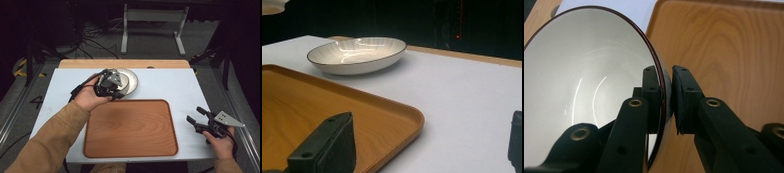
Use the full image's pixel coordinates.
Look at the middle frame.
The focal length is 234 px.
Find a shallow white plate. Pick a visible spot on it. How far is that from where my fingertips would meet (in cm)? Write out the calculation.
Where the fingertips would meet: at (430, 125), depth ≈ 11.2 cm
Shallow white plate: at (357, 53), depth ≈ 48.7 cm
Forward = object depth − fingertip depth = 48.7 − 11.2 = 37.5 cm
Right of the fingertips ≈ -12.3 cm
Down from the fingertips ≈ -12.8 cm
Distance = √(forward² + right² + down²) = √(37.5² + (-12.3)² + (-12.8)²) = 41.5 cm
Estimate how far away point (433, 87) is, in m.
0.339
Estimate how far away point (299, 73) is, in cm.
38.2
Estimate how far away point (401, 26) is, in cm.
173.0
